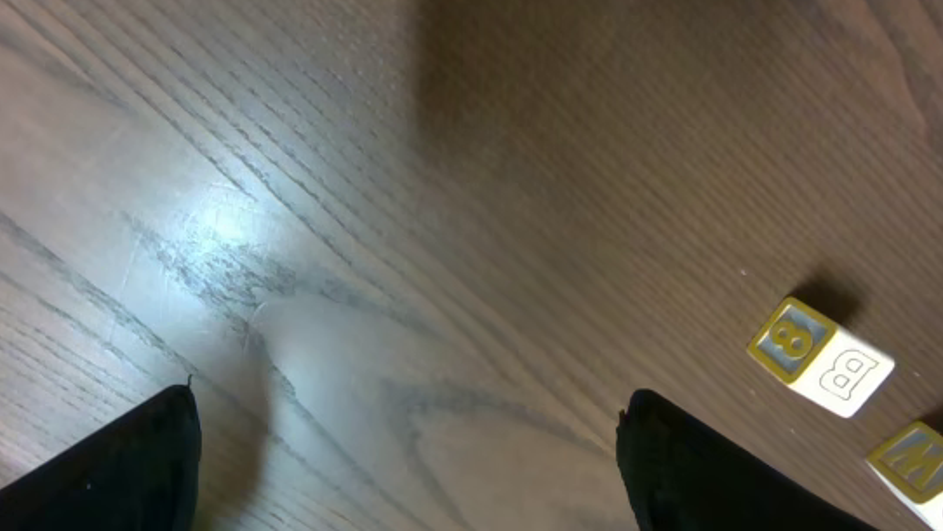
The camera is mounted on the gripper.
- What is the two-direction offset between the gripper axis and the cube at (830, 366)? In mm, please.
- 158 mm to the right and 69 mm down
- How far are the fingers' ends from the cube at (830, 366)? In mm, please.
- 196 mm
